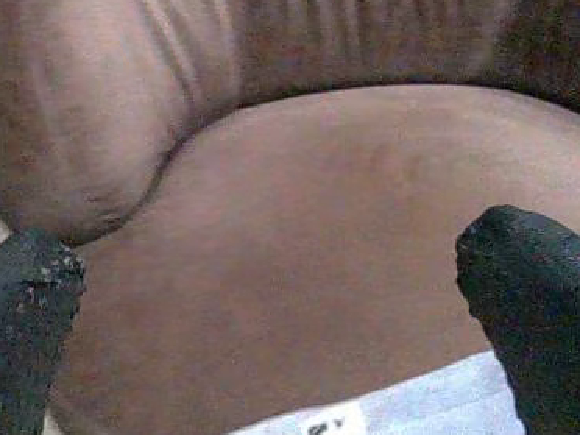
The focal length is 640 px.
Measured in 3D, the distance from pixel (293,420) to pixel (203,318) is 0.259 metres.
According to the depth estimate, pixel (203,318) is 0.522 metres from the camera.
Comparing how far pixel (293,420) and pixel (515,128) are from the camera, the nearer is pixel (293,420).
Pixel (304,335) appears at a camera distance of 0.507 metres.
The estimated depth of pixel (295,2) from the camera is 0.725 metres.
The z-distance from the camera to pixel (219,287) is 0.543 metres.
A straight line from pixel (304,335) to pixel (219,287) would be 0.088 metres long.
